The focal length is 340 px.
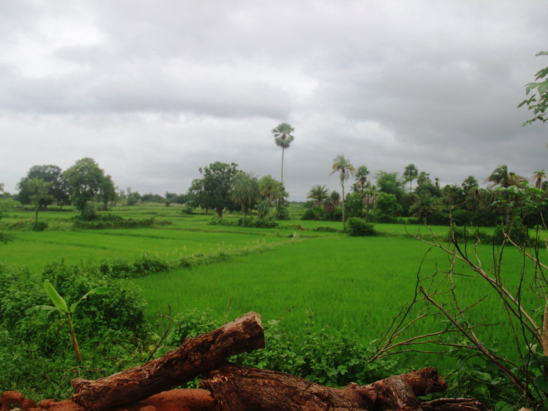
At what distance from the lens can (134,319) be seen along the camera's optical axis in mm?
5946

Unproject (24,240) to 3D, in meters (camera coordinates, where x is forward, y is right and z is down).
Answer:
(20.48, -14.61, 2.04)

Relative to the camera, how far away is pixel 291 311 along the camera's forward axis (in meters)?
6.54

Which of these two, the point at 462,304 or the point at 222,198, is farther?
the point at 222,198

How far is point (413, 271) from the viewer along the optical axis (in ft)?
36.4

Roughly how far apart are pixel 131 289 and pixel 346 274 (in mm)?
6615

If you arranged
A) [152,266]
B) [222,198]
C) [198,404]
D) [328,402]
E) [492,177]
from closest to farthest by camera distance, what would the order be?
1. [328,402]
2. [198,404]
3. [152,266]
4. [492,177]
5. [222,198]

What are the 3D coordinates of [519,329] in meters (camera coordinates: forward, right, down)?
(5.54, 4.07, 2.05)

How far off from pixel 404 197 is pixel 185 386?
1969 inches

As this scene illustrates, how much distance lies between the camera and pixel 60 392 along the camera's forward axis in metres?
3.72

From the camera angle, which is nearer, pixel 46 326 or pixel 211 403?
pixel 211 403

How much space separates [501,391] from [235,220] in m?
38.5

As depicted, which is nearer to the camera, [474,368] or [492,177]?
[474,368]

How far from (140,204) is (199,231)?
53.3 m

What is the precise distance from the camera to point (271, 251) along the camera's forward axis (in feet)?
57.0

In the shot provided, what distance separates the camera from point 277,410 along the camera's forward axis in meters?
2.29

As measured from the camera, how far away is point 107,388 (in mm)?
2558

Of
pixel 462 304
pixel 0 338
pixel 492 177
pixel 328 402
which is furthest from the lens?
pixel 492 177

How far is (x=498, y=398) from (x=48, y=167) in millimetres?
67434

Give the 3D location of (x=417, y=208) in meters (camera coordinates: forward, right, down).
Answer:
(38.82, 16.47, 0.33)

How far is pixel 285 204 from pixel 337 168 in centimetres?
3431

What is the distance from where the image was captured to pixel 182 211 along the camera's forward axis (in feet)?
188

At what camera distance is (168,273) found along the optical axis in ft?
36.7
